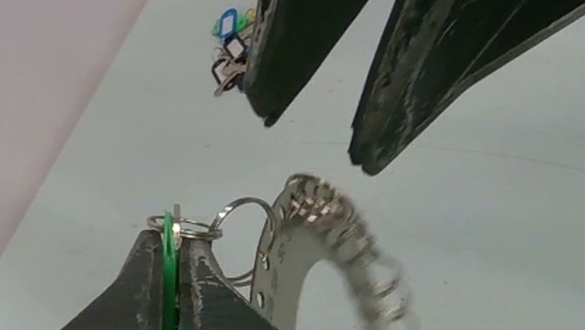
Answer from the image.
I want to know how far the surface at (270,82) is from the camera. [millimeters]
141
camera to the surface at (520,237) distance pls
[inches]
17.7
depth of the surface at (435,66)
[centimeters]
12.8
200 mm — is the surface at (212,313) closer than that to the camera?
yes
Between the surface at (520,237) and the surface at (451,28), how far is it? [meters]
0.357
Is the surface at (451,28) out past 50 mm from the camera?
yes
